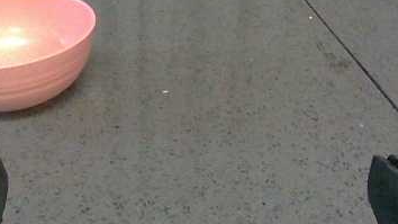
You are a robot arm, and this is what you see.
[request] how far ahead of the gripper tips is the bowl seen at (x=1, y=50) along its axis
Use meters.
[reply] about 0.27m
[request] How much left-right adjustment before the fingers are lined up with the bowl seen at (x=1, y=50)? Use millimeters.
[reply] 128mm left
